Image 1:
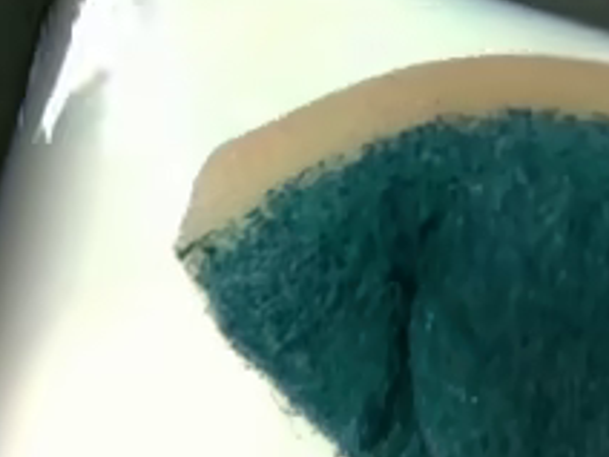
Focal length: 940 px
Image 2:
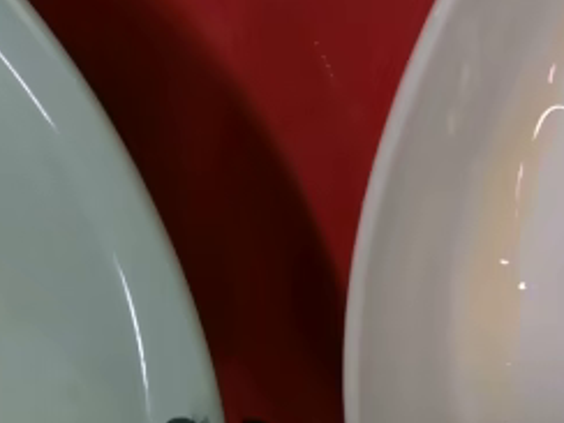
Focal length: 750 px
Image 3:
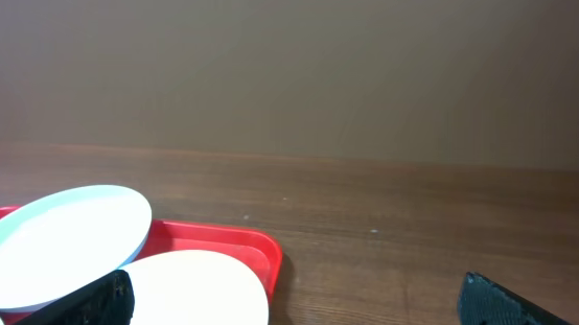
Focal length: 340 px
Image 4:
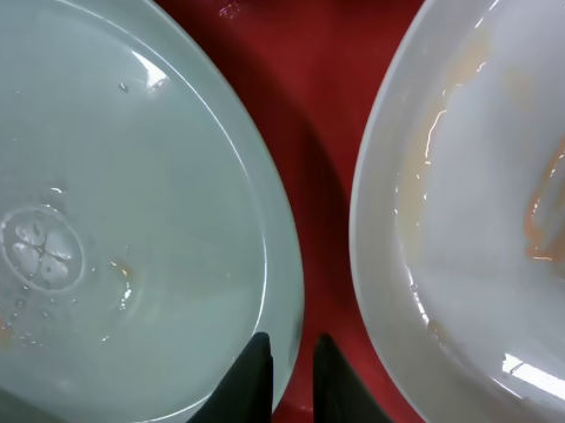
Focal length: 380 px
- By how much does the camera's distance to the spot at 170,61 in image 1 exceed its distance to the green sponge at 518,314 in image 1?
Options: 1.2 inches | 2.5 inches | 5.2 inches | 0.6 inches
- 5.2 inches
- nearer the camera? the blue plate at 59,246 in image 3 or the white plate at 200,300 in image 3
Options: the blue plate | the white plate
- the white plate
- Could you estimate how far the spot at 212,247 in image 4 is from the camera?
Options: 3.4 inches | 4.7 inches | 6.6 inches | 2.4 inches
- 4.7 inches
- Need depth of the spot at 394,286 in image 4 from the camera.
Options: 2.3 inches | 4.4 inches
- 4.4 inches
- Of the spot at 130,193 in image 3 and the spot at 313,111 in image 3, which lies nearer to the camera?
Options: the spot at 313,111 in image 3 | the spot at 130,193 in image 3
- the spot at 130,193 in image 3
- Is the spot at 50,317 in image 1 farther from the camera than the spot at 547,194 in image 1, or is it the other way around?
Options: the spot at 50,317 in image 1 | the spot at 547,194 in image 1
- the spot at 50,317 in image 1
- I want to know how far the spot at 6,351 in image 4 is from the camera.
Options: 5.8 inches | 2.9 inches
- 5.8 inches
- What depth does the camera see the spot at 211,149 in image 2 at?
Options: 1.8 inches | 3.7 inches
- 3.7 inches
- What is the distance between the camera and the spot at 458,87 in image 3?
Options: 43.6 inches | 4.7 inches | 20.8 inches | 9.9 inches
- 20.8 inches
